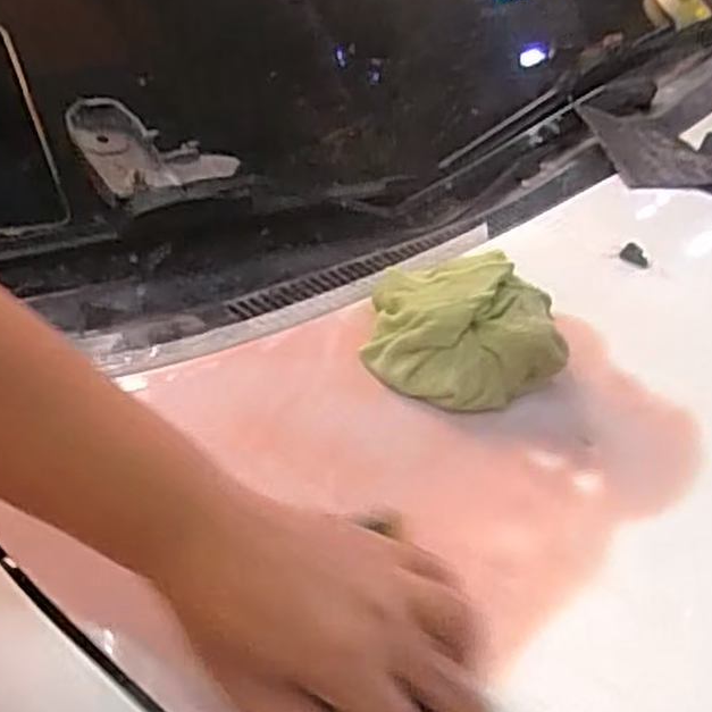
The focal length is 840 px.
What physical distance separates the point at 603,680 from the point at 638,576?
0.07 m

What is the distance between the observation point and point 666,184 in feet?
2.61

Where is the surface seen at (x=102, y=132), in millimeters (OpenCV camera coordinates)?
(-179, -155, 641)

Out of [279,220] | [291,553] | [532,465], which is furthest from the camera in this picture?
[279,220]

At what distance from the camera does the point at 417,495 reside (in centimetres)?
45.3

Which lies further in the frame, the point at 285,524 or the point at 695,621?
the point at 695,621

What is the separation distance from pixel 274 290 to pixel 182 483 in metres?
0.27

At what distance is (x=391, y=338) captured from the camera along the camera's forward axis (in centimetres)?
52.5

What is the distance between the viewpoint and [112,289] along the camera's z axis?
1.915 feet

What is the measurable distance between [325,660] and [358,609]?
24 mm

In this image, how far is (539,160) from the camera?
0.89 m

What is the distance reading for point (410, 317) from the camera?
20.57 inches

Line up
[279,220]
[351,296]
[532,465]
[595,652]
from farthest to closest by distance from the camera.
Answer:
[279,220] → [351,296] → [532,465] → [595,652]

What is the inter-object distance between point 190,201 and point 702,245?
1.353 ft

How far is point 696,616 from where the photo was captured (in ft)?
1.39

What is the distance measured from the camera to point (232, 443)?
45.6 cm

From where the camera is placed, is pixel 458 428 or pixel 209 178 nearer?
pixel 458 428

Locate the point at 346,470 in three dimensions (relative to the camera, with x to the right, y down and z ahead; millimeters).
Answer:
(-5, 64, 458)

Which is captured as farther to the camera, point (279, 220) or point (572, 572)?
point (279, 220)

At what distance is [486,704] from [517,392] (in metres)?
0.22

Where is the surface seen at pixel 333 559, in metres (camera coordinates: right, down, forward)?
(-0.009, 0.085, 0.343)

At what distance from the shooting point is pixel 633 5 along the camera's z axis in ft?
4.86

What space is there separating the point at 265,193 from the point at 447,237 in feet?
0.47
